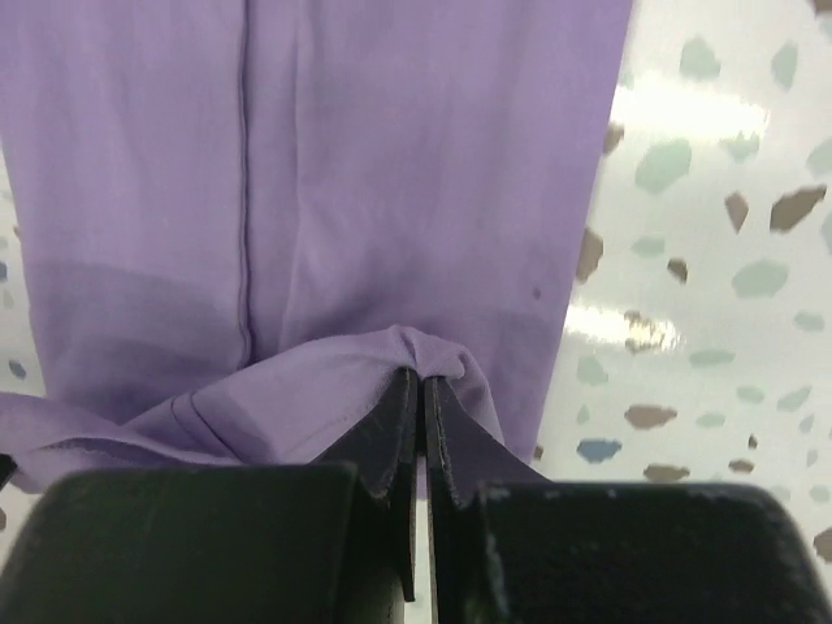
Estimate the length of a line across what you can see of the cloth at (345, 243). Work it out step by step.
True size ~ 23.4 cm
Endpoints: (22, 243), (579, 243)
Size in the image = 579 - 22 = 557 px
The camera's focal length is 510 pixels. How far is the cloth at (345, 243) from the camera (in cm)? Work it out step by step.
Distance from the camera = focal length * true size / size in the image = 510 * 23.4 / 557 = 21.4 cm
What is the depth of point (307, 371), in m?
0.173
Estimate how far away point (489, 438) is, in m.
0.092
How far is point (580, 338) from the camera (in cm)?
20.8
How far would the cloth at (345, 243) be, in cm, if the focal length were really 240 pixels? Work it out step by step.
Distance from the camera = focal length * true size / size in the image = 240 * 23.4 / 557 = 10.1 cm
